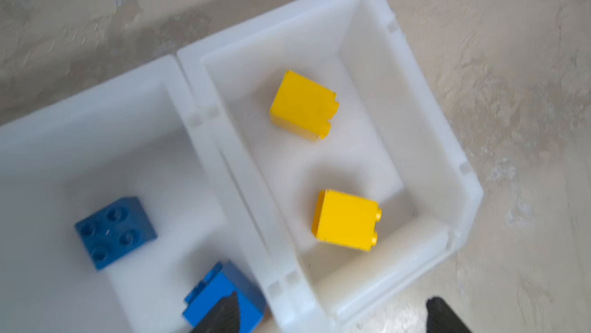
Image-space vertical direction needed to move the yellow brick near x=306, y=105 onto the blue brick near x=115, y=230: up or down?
Down
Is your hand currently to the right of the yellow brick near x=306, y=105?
Yes
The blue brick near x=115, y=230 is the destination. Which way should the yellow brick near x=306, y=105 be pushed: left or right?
Left
